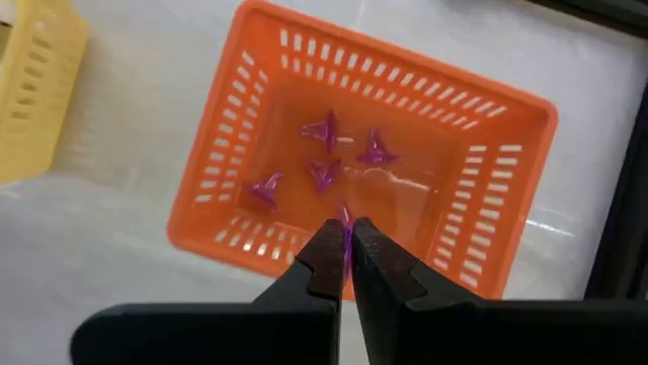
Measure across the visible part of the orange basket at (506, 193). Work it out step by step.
Physical size ≈ 15.2 cm
Edges: (201, 117), (524, 221)
Apparent size = √((524 - 201)² + (221 - 117)²) = 339 px
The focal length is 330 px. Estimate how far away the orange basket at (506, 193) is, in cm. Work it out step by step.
Distance from the camera = focal length · physical size / apparent size = 330 · 15.2 / 339 = 14.8 cm
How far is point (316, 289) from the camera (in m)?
0.062
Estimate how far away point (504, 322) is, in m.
0.035
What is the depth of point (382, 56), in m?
0.149
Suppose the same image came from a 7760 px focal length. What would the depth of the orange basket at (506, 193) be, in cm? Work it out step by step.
Distance from the camera = focal length · physical size / apparent size = 7760 · 15.2 / 339 = 347.9 cm
